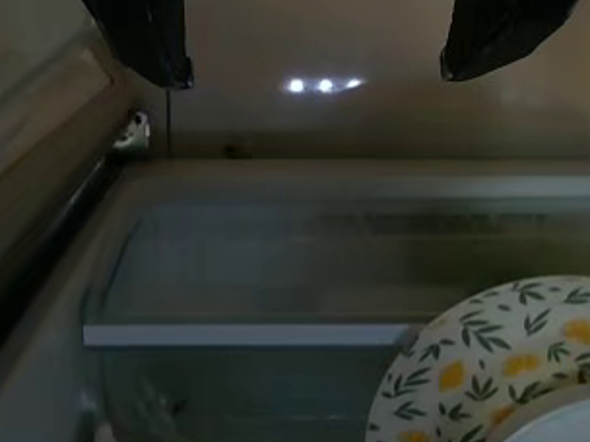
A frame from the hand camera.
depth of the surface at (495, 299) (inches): 11.8
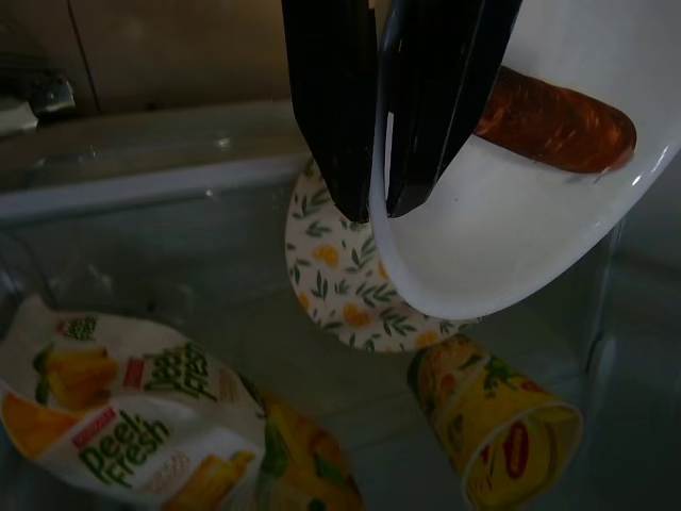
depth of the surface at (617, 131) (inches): 4.9
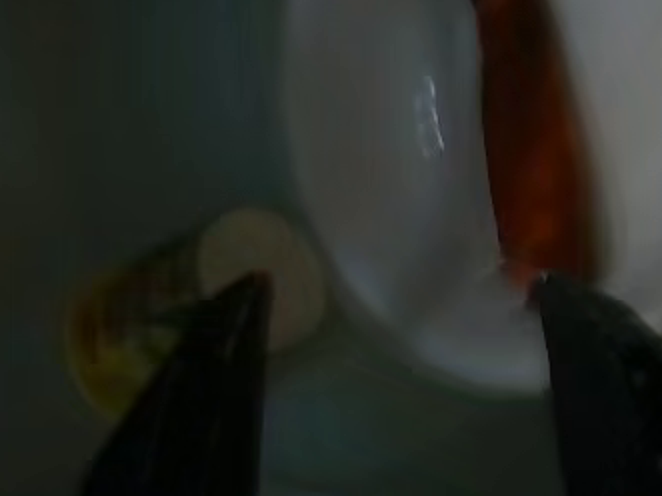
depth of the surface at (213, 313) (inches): 3.9
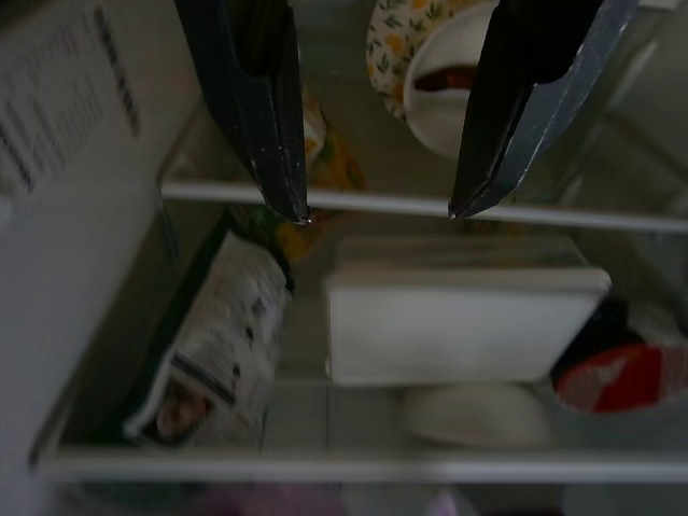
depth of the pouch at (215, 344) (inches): 7.3
